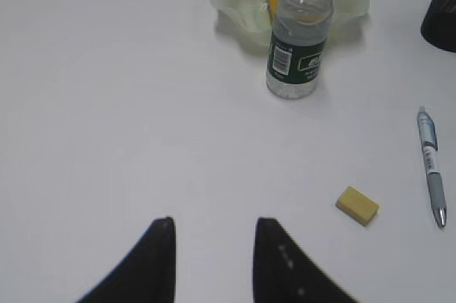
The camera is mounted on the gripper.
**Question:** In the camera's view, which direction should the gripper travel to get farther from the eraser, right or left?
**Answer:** left

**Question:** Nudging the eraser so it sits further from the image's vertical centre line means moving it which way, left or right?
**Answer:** right

